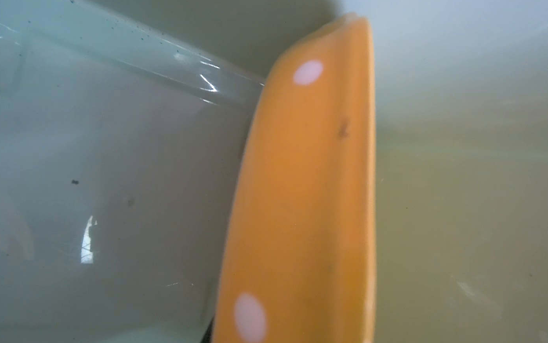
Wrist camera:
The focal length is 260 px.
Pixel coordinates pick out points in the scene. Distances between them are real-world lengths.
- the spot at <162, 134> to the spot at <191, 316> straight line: 11.5cm
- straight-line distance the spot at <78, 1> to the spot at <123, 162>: 8.7cm
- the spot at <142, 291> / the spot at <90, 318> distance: 3.0cm
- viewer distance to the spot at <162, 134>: 15.9cm
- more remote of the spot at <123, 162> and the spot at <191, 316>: the spot at <191, 316>
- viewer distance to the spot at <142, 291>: 16.2cm
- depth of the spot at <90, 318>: 15.2cm
